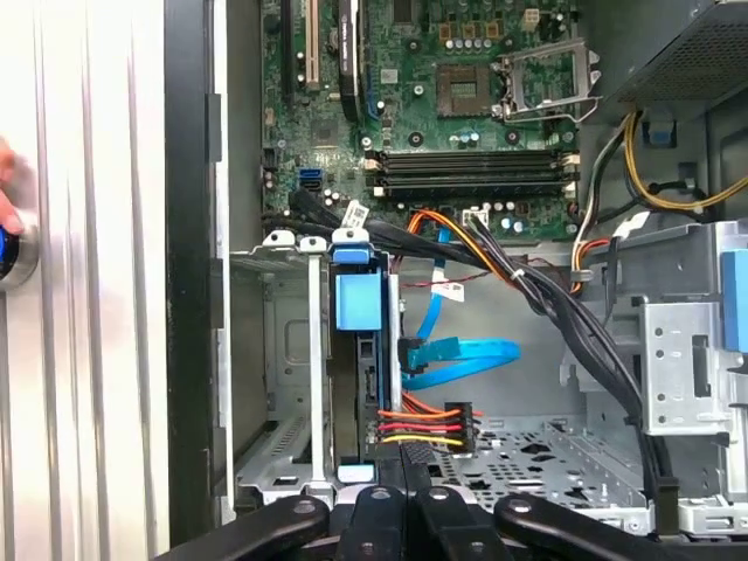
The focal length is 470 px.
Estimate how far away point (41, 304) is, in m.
0.393
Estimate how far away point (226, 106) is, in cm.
21.6
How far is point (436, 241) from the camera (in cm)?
32.1
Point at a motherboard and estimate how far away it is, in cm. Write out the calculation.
Location: (386, 90)
Edges: (263, 121), (574, 121)
Apparent span = 574 − 263 = 311 px
True span ≈ 24.5 cm
Distance from the camera = focal length × true span / apparent span = 470 × 24.5 / 311 = 37.0 cm
